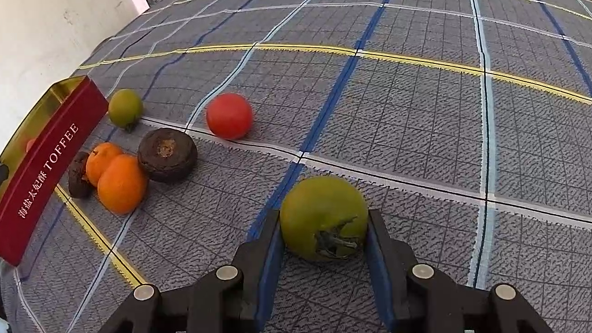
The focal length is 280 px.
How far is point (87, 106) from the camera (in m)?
0.230
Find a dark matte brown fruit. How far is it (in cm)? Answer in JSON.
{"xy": [168, 152], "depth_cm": 15.5}
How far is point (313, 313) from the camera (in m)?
0.103
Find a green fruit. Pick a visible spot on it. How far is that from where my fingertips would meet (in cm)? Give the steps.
Where the fingertips would meet: pixel (326, 224), depth: about 12.9 cm
Green fruit: pixel (324, 212), depth: about 10.3 cm
Forward = object depth - fingertip depth = 10.3 - 12.9 = -2.6 cm
Right of the fingertips: about -0.1 cm
Down from the fingertips: about -1.2 cm
Straight-line distance = sqrt(forward^2 + right^2 + down^2) = sqrt((-2.6)^2 + (-0.1)^2 + (-1.2)^2) = 2.9 cm
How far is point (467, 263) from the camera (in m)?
0.105
